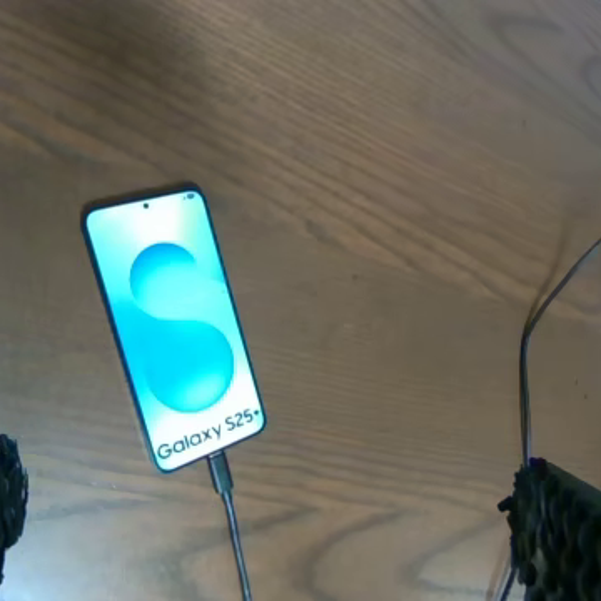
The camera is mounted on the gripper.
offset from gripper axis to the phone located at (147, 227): 7 centimetres left / 3 centimetres down
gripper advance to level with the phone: 23 centimetres
